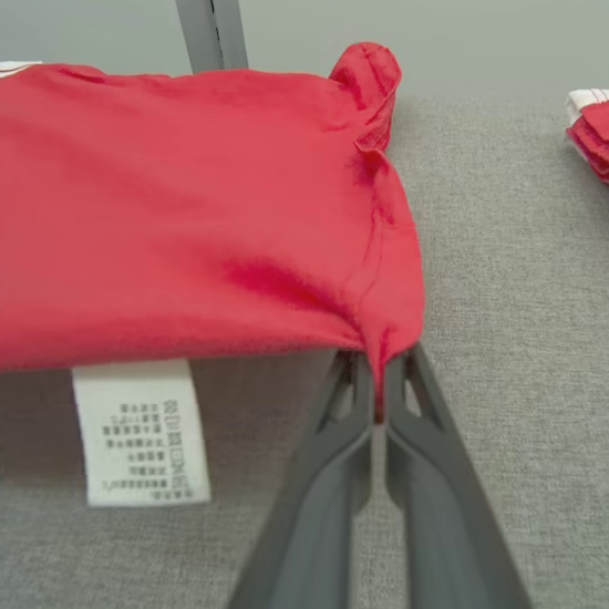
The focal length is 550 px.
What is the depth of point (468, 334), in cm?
20.5
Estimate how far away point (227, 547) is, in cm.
15.3
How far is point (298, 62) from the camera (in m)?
0.675
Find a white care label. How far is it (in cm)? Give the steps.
Position in the image: (134, 396)
Endpoints: (132, 363), (150, 505)
Size in pixels = sqrt((150 - 132)^2 + (505 - 363)^2) = 143 px
True size: about 2.9 cm
Depth = focal length * true size / size in pixels = 550 * 2.9 / 143 = 11.2 cm
